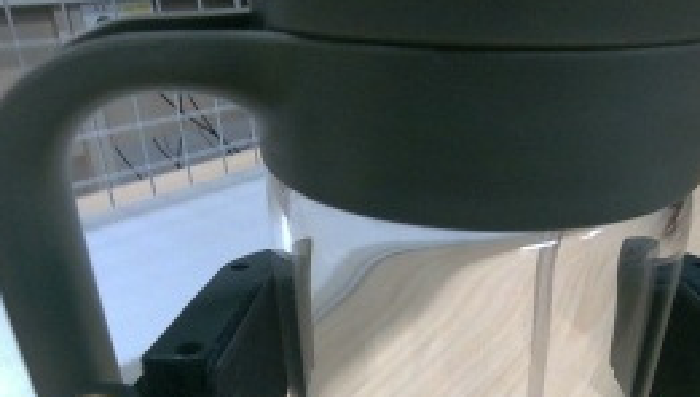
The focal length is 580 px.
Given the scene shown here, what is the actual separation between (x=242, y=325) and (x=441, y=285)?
1.19 inches

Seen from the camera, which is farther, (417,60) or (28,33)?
(28,33)

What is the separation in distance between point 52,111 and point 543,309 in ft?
0.189

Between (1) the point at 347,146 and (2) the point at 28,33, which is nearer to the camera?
(1) the point at 347,146

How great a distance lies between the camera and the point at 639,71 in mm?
53

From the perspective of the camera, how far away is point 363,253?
0.065m

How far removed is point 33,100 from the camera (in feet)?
0.220

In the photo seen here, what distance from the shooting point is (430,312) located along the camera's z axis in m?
0.064

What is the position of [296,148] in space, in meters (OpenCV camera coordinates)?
(-0.006, -0.005, 0.065)

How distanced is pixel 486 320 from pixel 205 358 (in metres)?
0.033

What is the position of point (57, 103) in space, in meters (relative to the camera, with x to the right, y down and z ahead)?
(-0.031, -0.010, 0.067)

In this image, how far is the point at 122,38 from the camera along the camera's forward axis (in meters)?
0.065

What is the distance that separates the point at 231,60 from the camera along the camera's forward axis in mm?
64

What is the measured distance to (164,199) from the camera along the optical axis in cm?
37.3

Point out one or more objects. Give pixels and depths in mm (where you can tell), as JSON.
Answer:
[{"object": "bottle", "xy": [481, 325], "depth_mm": 63}, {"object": "grey loop handle", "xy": [52, 221]}]

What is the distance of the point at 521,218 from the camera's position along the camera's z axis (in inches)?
2.27

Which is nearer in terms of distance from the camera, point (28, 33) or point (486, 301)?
point (486, 301)

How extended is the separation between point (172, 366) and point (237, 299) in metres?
0.016
